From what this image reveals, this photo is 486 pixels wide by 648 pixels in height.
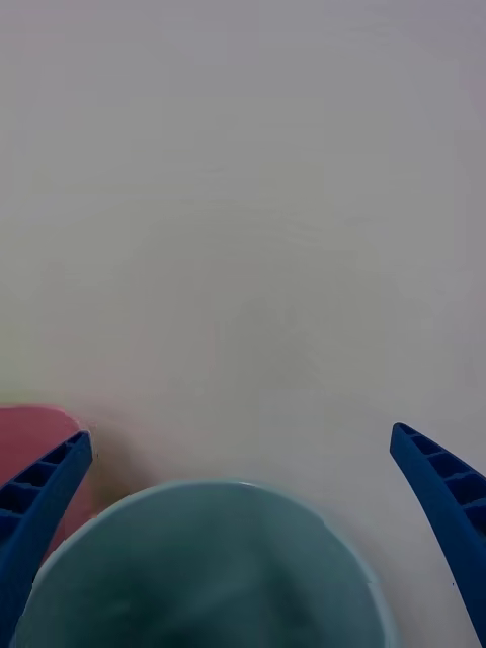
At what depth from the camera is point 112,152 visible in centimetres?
26.2

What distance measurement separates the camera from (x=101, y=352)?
32.6cm

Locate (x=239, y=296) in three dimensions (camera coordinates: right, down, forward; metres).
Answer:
(0.000, -0.019, 0.249)

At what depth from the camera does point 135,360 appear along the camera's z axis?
0.31 m

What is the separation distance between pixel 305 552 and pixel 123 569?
0.11 m

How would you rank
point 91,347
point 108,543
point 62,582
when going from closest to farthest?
point 62,582
point 108,543
point 91,347

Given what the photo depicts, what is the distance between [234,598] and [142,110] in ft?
1.03

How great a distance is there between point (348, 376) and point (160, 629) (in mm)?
197

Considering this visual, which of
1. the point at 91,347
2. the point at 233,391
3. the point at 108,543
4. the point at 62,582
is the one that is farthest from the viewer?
the point at 91,347

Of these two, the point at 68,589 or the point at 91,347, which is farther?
the point at 91,347

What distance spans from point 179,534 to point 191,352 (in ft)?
0.39

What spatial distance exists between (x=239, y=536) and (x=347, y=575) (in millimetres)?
78

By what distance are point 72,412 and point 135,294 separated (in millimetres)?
150

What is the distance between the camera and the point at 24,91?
282 millimetres

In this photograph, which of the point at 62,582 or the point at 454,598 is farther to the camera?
the point at 454,598

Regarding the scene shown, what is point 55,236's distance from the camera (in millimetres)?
312

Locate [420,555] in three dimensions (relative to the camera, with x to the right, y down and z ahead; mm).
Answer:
(113, 142, 244)

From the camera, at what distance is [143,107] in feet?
0.80

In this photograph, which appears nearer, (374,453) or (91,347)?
(374,453)

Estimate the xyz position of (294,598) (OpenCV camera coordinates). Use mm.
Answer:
(33, 160, 231)

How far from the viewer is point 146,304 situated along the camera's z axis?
28.7cm

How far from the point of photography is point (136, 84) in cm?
24.3

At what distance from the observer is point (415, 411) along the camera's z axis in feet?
0.72
